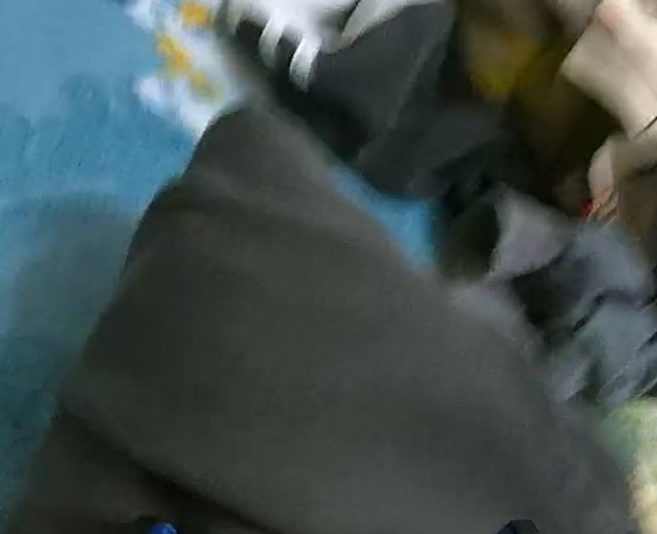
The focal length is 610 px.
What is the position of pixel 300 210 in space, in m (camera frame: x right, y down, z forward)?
(-0.007, -0.015, 0.156)

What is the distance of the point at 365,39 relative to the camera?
28.6 centimetres

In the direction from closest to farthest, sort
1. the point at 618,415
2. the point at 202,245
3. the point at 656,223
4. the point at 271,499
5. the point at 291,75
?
the point at 271,499 < the point at 202,245 < the point at 291,75 < the point at 656,223 < the point at 618,415

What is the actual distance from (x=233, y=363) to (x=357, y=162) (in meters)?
0.193

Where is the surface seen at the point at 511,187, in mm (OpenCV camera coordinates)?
(109, -50, 352)

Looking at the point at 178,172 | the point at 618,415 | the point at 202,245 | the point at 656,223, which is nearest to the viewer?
the point at 202,245

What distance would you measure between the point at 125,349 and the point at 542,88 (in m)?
0.295

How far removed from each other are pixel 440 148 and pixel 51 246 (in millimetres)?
209

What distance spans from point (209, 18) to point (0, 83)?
124 millimetres

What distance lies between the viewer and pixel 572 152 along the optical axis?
1.136 ft

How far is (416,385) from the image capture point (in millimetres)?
144

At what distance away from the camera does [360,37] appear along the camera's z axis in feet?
0.944

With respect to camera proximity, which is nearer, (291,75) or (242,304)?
(242,304)

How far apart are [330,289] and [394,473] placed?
0.153ft

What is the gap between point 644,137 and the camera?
312 millimetres

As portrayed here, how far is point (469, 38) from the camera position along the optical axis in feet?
1.144

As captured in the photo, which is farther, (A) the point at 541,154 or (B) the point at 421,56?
(A) the point at 541,154

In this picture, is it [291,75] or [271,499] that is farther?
[291,75]

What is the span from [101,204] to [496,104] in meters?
0.237

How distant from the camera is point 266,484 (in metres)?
0.123

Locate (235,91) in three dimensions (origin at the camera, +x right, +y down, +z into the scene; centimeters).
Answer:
(-4.4, -8.6, 28.3)

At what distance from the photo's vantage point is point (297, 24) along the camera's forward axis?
29.1 cm

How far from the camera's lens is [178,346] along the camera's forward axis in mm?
136
